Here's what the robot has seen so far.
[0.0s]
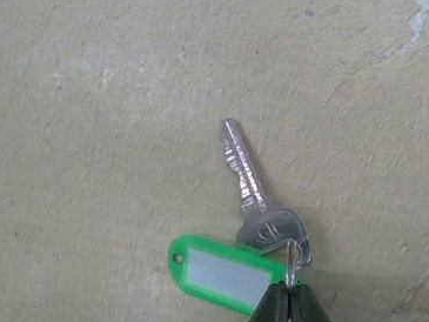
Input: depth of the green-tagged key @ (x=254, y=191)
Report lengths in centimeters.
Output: approximately 16.6 cm
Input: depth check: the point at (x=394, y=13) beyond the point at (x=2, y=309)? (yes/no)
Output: no
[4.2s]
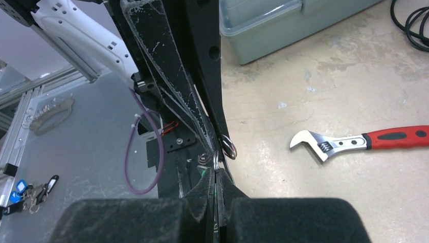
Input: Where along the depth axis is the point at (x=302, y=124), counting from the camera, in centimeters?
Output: approximately 42.7 cm
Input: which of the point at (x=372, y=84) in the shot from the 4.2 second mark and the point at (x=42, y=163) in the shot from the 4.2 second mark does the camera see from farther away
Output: the point at (x=42, y=163) in the shot from the 4.2 second mark
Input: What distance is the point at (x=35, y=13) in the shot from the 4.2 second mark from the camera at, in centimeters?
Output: approximately 37.0 cm
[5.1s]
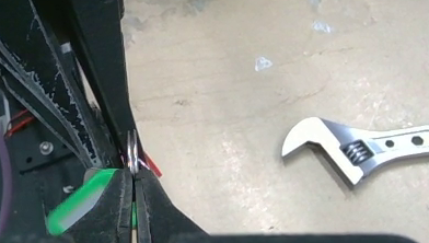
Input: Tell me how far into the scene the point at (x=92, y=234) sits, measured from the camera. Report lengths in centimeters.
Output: approximately 8.3 cm
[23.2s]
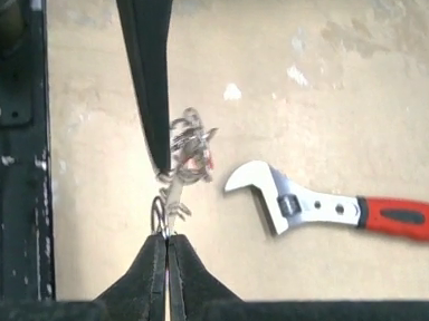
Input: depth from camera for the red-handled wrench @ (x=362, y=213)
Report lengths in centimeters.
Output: approximately 44.8 cm
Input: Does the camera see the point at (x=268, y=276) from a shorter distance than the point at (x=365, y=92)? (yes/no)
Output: yes
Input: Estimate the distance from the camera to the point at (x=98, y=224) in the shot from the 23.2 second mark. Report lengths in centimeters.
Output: approximately 42.7 cm
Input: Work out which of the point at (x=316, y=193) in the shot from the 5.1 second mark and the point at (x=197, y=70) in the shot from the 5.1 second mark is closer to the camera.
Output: the point at (x=316, y=193) in the shot from the 5.1 second mark
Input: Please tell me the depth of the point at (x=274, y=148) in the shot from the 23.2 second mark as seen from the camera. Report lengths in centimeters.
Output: approximately 47.1 cm
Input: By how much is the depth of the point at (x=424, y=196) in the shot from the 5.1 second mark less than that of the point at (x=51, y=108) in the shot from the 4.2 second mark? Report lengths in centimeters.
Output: 28.4 cm
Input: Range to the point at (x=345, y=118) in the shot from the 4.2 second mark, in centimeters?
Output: approximately 40.6 cm
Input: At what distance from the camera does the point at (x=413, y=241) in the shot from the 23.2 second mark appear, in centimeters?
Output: approximately 46.1 cm
